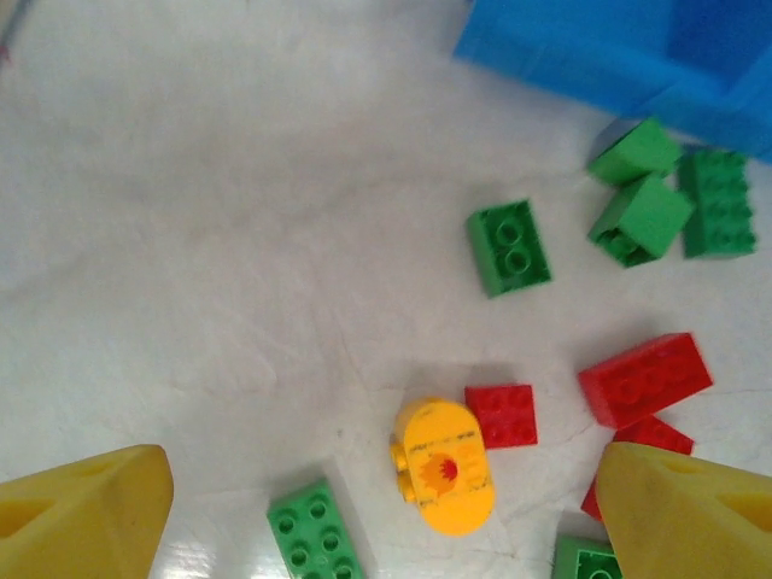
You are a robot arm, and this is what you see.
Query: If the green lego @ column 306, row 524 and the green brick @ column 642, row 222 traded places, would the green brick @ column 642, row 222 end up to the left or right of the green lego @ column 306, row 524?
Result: left
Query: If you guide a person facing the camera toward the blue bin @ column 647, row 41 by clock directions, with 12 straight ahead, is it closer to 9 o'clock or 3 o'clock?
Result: 9 o'clock
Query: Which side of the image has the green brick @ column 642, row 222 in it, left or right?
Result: right
